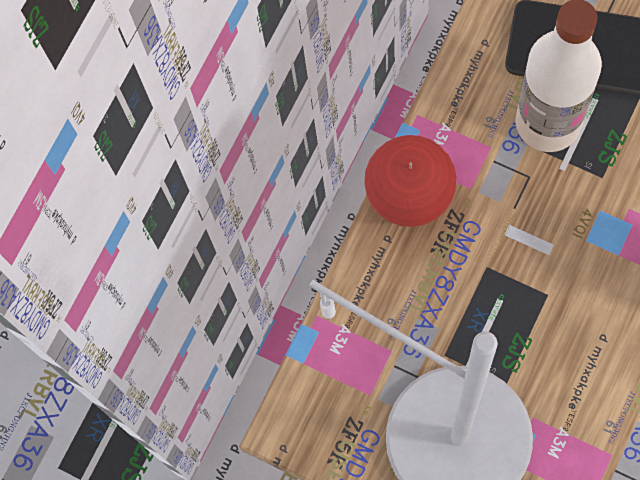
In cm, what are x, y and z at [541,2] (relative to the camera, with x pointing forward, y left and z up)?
(141.3, -20.5, 22.0)

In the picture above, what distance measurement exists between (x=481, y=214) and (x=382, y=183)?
0.363 ft

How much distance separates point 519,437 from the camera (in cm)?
130.0

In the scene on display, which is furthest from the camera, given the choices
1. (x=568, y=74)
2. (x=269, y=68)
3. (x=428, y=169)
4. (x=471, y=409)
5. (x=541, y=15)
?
(x=269, y=68)

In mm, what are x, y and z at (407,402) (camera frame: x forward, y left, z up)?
(1312, -75, -140)

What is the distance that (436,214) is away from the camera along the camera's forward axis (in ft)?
4.346

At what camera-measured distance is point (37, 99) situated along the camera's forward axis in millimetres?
994

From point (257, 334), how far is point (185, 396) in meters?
0.289

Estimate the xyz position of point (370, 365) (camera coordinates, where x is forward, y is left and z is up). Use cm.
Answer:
(133.7, -4.4, -11.0)

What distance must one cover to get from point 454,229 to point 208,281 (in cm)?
40.8

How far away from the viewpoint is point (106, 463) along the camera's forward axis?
7.007 ft

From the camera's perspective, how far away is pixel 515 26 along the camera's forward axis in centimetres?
140.7

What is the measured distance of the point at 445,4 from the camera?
7.536ft

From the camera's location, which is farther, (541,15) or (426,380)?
(541,15)

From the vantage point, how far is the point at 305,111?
1.777 meters

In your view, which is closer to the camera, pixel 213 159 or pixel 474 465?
pixel 474 465

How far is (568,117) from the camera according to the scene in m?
1.296

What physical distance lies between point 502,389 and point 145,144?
0.369 m

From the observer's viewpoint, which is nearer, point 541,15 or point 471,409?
point 471,409

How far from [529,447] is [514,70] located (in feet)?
1.134

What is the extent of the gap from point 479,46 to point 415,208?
0.195 m

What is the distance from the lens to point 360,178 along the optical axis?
7.316 ft

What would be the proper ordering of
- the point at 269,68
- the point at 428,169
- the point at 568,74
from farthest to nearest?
1. the point at 269,68
2. the point at 428,169
3. the point at 568,74
